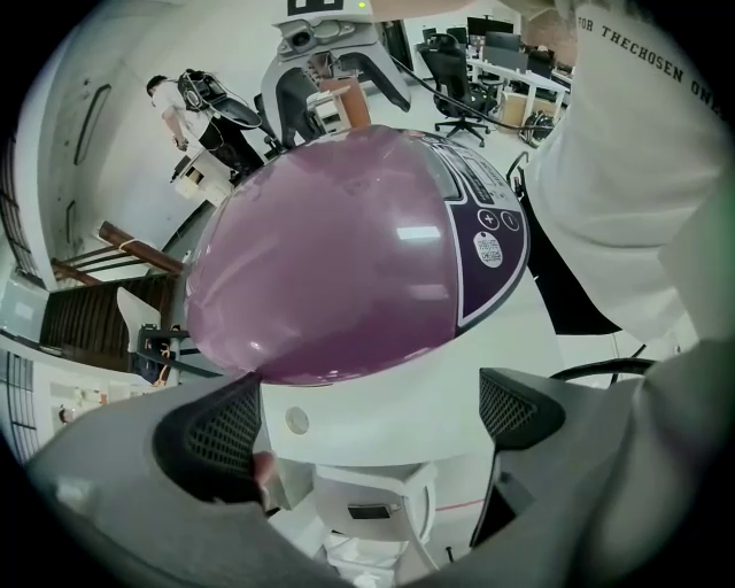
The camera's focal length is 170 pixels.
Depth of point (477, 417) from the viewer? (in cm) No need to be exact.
21

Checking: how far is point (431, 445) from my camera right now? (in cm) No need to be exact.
21

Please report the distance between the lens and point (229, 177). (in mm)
1883

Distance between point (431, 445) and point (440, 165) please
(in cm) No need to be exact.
36

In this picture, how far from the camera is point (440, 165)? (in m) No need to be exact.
0.10

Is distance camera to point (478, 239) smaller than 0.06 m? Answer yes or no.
no

